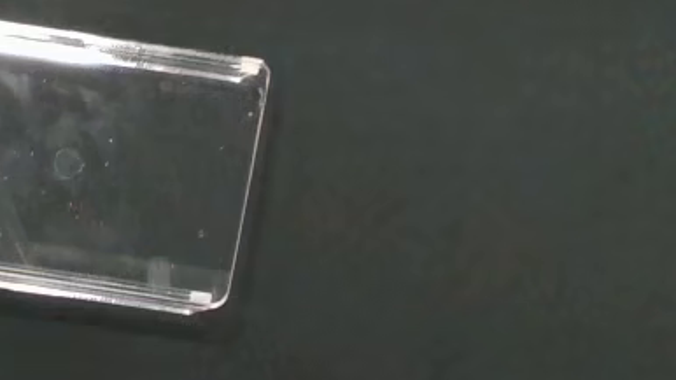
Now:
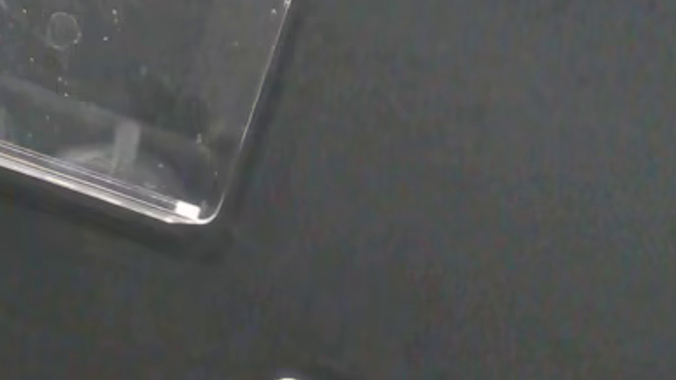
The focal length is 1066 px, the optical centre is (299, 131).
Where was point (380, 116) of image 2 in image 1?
[363, 187]
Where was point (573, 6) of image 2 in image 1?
[522, 62]
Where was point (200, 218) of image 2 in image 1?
[213, 302]
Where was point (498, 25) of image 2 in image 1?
[456, 90]
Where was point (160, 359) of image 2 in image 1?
out of view
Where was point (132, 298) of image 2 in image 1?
out of view
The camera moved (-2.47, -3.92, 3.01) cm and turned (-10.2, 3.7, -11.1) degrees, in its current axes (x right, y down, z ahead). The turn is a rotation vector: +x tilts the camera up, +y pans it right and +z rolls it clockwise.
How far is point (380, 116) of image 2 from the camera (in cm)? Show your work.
Same point in image 1: (363, 187)
Lens distortion: small
With the camera's turn undone = (363, 187) rotated by (10.2, -3.7, 11.1) degrees = (301, 2)
Parallax in y = 2 - 116 = -114 px
Pixels from centre = 2 - 131 = -129 px
Depth = (focal length * move down - pixels from centre * move ahead) / parallax = (1066 * (-3.92) - (-129) * 3.01) / (-114) = (-4178.72 - (-388.29)) / (-114) = -3790.43 / (-114) = 33.2 cm
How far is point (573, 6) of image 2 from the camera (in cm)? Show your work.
Same point in image 1: (522, 62)
Lens distortion: small
With the camera's turn undone = (522, 62) rotated by (10.2, -3.7, 11.1) degrees = (483, -91)
Parallax in y = -91 - 6 = -97 px
Pixels from centre = -91 - 131 = -222 px
Depth = (focal length * move down - pixels from centre * move ahead) / parallax = (1066 * (-3.92) - (-222) * 3.01) / (-97) = (-4178.72 - (-668.22)) / (-97) = -3510.5 / (-97) = 36.2 cm
